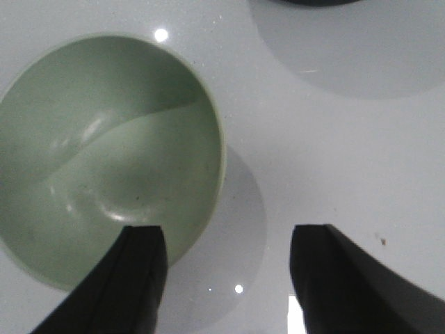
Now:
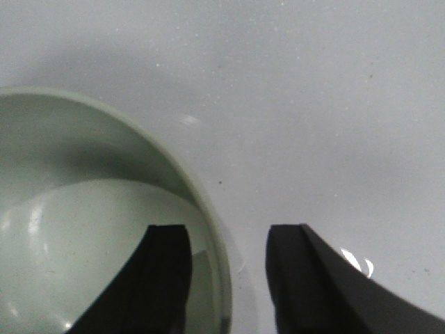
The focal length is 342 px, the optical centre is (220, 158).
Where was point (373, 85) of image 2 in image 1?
[81, 142]
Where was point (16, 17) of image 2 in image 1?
out of view
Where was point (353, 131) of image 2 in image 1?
[77, 171]
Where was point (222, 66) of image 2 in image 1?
out of view
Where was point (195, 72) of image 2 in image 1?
out of view
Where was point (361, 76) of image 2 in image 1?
[73, 139]
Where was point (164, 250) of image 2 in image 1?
on the gripper
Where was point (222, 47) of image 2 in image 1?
out of view
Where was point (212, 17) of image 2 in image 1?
out of view
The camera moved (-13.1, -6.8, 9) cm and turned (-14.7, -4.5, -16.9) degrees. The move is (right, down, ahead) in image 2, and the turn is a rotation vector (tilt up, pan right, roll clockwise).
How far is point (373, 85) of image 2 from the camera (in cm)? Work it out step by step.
Same point in image 1: (81, 142)
Lens distortion: small
Without the rotation = (81, 142) rotated by (14.7, 4.5, 16.9) degrees = (128, 16)
Shift in x = 128 - 373 = -245 px
Pixels from centre = 128 - 220 = -92 px
Depth = (focal length * move right - pixels from centre * move ahead) / shift = (342 * (-13.1) - (-92) * 9) / (-245) = (-4480.2 - (-828)) / (-245) = -3652.2 / (-245) = 14.9 cm
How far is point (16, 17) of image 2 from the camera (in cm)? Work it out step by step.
Same point in image 1: out of view, so can't triangulate
Depth ~ 17.6 cm
